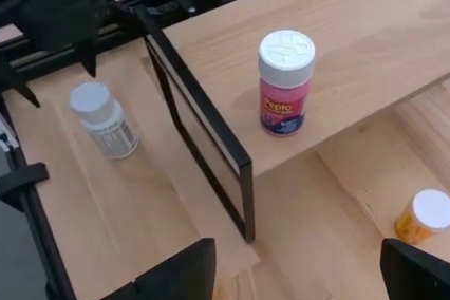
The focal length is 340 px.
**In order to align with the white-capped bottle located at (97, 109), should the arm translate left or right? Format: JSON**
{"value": "left"}

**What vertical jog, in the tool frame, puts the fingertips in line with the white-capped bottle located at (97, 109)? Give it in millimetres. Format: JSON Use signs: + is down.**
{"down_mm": -10}

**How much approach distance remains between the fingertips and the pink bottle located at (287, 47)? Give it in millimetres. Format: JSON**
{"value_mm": 158}

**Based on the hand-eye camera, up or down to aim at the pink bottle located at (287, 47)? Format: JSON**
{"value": "up"}

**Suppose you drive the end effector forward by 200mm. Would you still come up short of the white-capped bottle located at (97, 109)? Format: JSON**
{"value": true}

